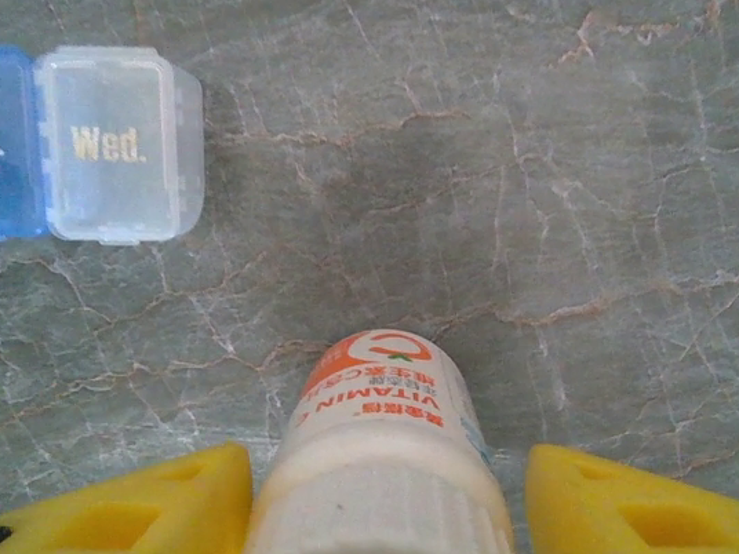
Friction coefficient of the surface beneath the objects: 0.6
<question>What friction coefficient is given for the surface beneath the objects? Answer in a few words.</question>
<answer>0.6</answer>
<question>I'm trying to tell which is farther from the camera, the ribbed white cap seen at x=382, y=494 or point x=15, y=177.</question>
<answer>point x=15, y=177</answer>
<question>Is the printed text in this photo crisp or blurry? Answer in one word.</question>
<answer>Blurry</answer>
<question>Next, the distance between the ribbed white cap seen at x=382, y=494 and point x=473, y=437.</question>
<answer>2.9 cm</answer>
<question>Give the depth of point x=605, y=240 relative to the camera.</question>
<answer>13.5 cm</answer>
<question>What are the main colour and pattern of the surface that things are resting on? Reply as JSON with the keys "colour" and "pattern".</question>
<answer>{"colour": "grey", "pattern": "veined"}</answer>
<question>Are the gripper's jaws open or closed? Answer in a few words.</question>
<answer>Open, with the jaws apart</answer>
